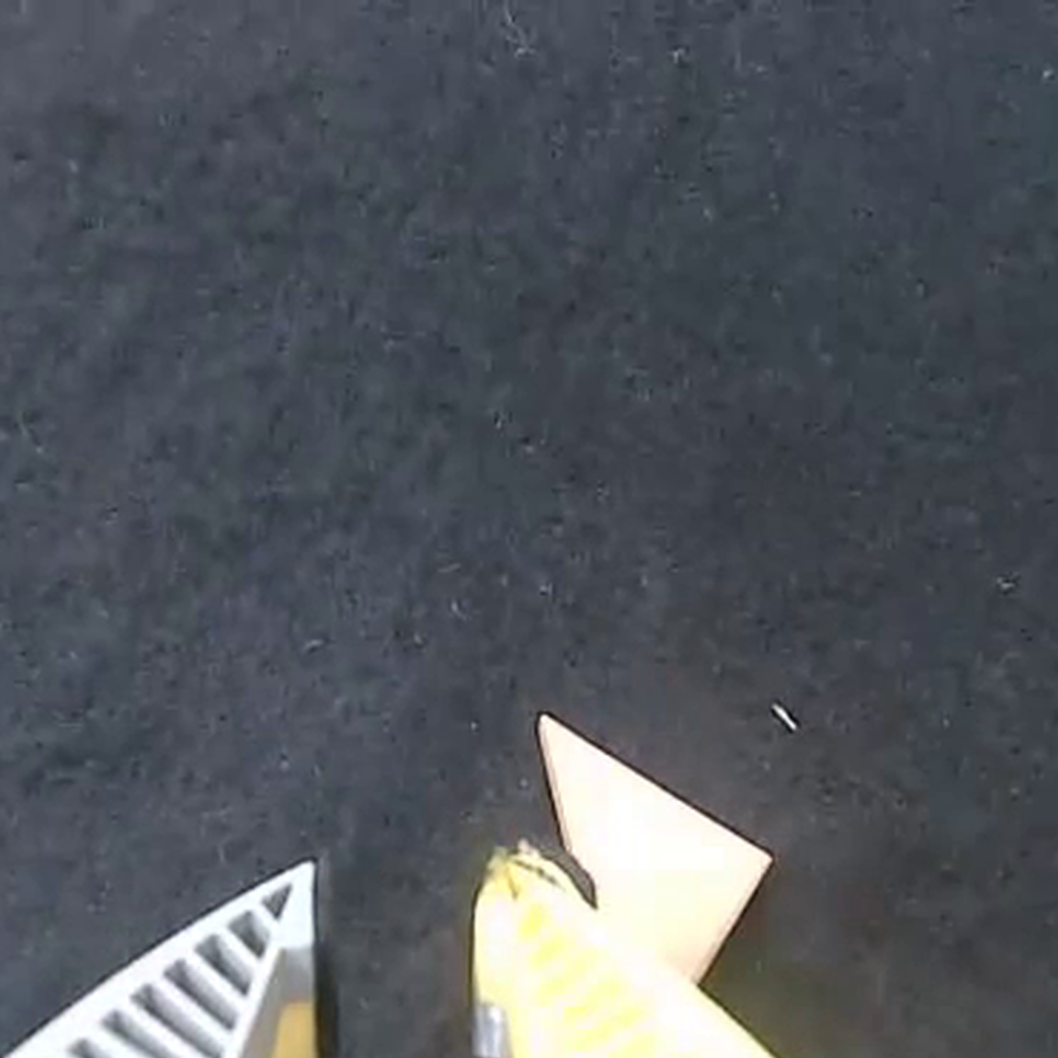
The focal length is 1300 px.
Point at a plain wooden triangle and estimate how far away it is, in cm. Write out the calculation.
Location: (656, 853)
Edge pixels: (595, 889), (659, 788)
Size in the image = √((659 - 595)² + (889 - 788)²) = 120 px
Actual size ≈ 1.6 cm
Depth = focal length × actual size / size in the image = 1300 × 1.6 / 120 = 17.3 cm
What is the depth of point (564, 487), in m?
0.20
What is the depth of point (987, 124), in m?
0.23
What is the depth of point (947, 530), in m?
0.19
